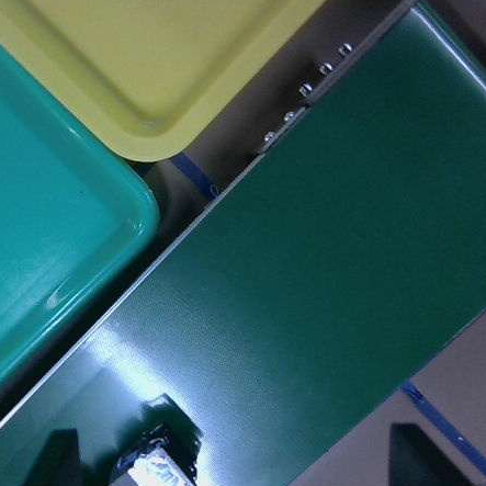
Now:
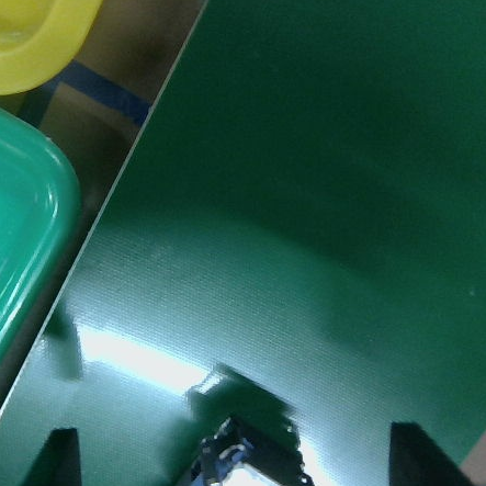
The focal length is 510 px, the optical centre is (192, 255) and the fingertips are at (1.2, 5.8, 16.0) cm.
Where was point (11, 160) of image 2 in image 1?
[122, 192]
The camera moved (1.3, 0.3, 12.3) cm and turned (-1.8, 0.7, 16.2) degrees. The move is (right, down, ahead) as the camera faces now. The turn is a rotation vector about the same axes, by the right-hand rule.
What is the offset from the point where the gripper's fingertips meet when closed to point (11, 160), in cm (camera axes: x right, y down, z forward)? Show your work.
Match in image 1: (122, 192)
Lens distortion: small
Corrected for the turn = (122, 192) rotated by (1.8, -0.7, -16.2) degrees = (98, 199)
Parallax in x = 98 − 11 = 87 px
Pixels from centre = 98 − 192 = -94 px
Depth = (focal length × move right − pixels from centre × move ahead) ÷ parallax = (510 × 1.3 − (-94) × 12.3) ÷ 87 = (663 − (-1156.2)) ÷ 87 = 1819.2 ÷ 87 = 20.9 cm
Right of the camera = (x − centre x) × depth ÷ focal length = (11 − 192) × 20.9 ÷ 510 = -7.4 cm
Down from the camera = (y − centre y) × depth ÷ focal length = (160 − 255) × 20.9 ÷ 510 = -3.9 cm
From the fingertips = (right, down, depth) − fingertips = (-7.4, -3.9, 20.9) − (1.2, 5.8, 16.0) = (-8.6, -9.7, 4.9) cm
Between the fingers? no
